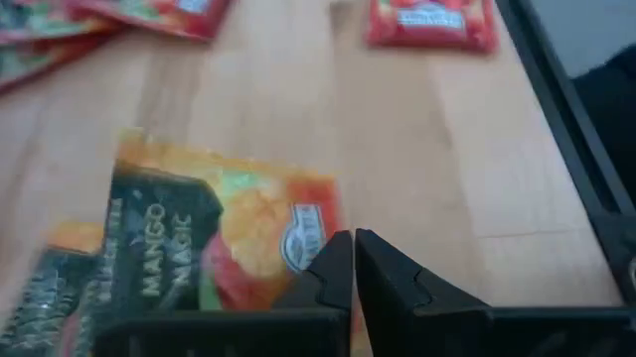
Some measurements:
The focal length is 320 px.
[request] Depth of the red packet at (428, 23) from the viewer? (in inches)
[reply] 6.6 inches
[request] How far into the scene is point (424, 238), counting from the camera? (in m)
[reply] 0.124 meters
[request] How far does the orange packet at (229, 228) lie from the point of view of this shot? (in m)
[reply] 0.117 meters
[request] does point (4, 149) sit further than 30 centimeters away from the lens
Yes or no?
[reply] No
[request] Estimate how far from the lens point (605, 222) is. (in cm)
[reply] 12.4 centimeters
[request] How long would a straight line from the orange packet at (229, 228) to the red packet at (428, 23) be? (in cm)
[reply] 14.4 centimeters
